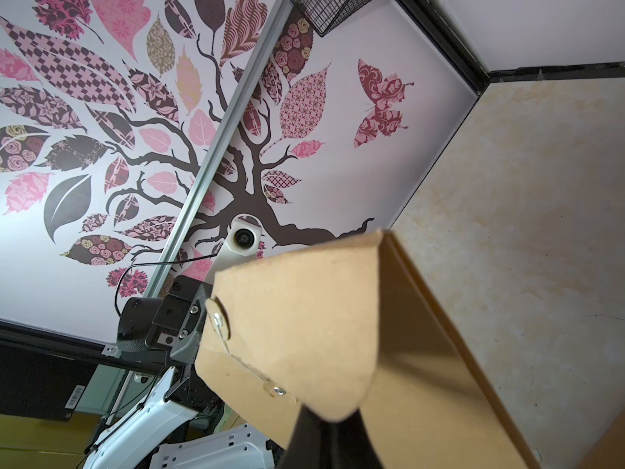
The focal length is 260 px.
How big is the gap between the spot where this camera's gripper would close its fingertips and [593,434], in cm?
35.9

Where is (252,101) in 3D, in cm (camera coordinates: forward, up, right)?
(55.6, 26.4, -12.7)

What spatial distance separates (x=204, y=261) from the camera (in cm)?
68.3

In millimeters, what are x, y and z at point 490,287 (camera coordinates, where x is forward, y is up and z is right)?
(398, -77, 279)

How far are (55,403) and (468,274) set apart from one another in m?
1.040

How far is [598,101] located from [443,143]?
1.057ft

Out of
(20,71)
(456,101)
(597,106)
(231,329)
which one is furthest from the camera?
(456,101)

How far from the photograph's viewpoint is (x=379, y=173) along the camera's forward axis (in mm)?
679

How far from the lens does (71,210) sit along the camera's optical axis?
0.577m

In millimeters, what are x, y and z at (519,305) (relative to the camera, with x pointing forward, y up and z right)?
(356, -92, 292)

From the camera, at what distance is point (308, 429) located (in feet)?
0.216

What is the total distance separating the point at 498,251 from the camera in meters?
0.408

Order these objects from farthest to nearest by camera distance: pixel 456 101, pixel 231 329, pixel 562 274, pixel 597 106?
pixel 456 101 > pixel 597 106 > pixel 562 274 > pixel 231 329

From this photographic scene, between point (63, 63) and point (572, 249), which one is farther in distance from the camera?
point (63, 63)

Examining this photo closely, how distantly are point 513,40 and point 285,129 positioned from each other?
0.479 metres

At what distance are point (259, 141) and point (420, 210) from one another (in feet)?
1.301

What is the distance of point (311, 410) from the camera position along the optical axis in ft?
0.235

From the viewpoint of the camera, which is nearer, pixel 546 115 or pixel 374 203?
pixel 546 115

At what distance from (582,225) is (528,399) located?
222mm

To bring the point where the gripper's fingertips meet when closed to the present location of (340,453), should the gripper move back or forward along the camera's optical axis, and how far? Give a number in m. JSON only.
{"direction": "back", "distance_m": 0.037}

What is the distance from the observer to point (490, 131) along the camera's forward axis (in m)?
0.517

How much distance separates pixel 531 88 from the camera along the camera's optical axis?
0.471 meters

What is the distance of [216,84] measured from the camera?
1.745ft

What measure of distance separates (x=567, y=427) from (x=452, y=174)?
426 mm

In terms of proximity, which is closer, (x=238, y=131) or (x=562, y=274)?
(x=562, y=274)

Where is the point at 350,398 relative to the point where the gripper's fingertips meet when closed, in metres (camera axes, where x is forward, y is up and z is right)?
(-0.027, 0.008, 0.004)

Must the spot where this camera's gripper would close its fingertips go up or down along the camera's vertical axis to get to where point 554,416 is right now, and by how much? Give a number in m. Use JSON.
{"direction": "down", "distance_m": 0.146}
